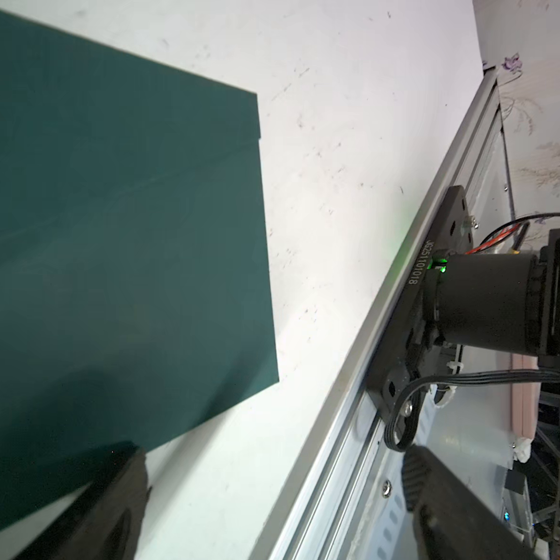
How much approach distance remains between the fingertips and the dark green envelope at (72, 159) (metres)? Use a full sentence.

Counting only the direction the gripper points, the dark green envelope at (72, 159) is ahead of the jaw tips by 0.024 m.

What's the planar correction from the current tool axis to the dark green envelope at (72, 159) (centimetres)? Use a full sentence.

The alignment correction needed for the dark green envelope at (72, 159) in the gripper's own frame is 5.3 cm left and 7.7 cm up.

